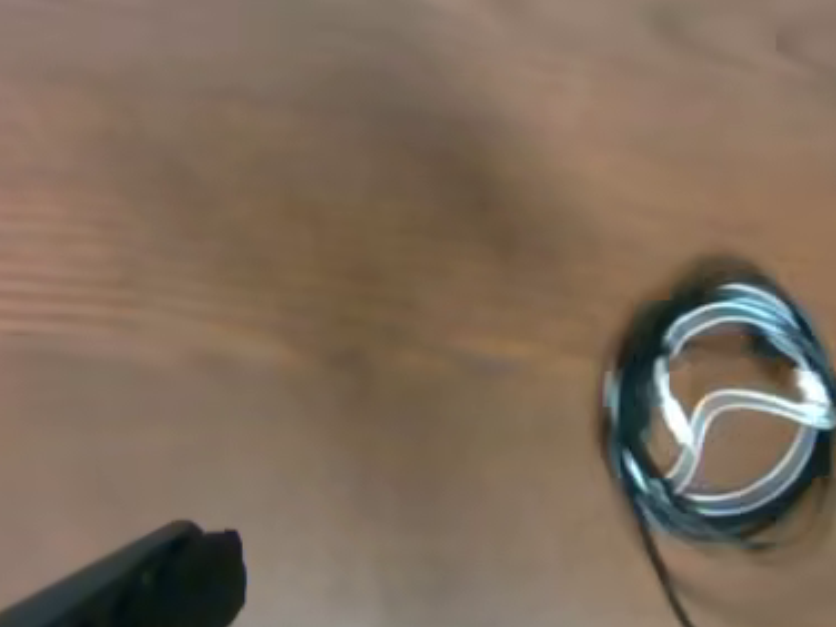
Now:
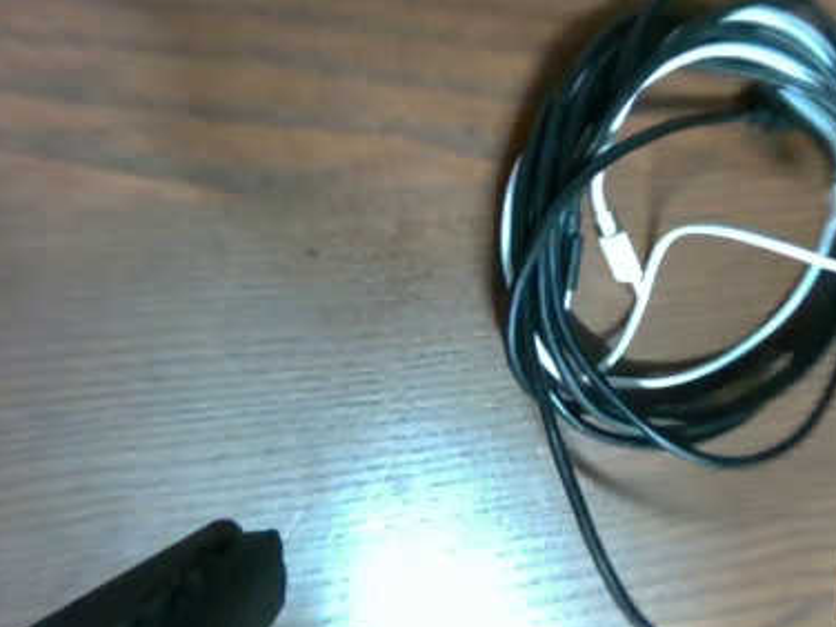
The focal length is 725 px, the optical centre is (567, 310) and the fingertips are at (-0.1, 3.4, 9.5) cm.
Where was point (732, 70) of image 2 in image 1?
[731, 317]
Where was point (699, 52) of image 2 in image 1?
[710, 306]
